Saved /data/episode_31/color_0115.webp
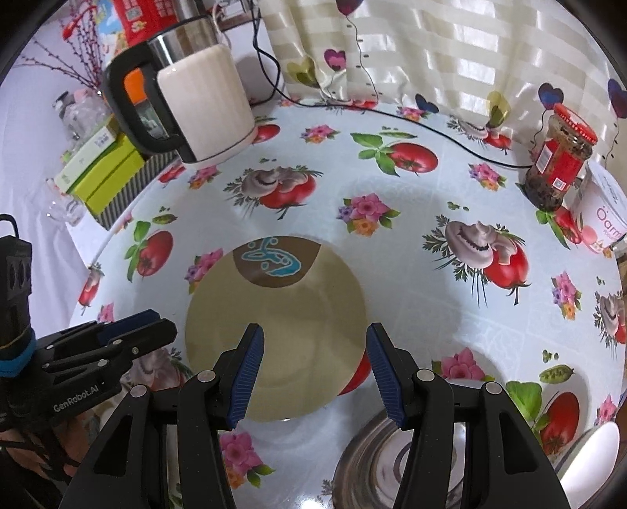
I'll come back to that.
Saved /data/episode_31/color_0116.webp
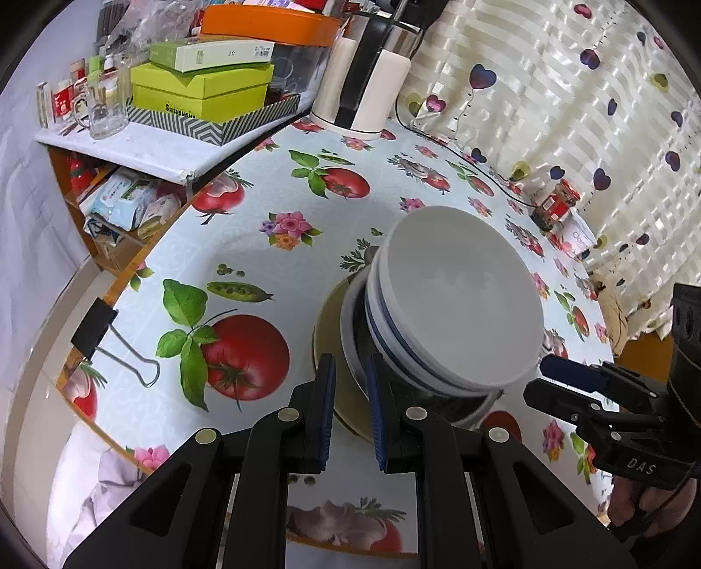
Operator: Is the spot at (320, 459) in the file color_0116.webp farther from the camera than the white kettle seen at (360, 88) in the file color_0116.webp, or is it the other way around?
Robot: the white kettle seen at (360, 88) in the file color_0116.webp
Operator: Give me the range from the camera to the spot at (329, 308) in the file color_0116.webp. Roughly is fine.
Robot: 0.18 meters
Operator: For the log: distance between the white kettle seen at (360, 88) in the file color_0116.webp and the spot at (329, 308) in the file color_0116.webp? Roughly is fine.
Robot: 0.32 meters
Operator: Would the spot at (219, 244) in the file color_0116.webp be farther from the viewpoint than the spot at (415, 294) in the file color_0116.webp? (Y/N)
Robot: Y
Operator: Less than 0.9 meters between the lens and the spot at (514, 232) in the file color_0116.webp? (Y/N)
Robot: Y
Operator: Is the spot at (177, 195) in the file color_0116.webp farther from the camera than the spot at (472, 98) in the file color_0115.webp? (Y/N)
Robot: Y
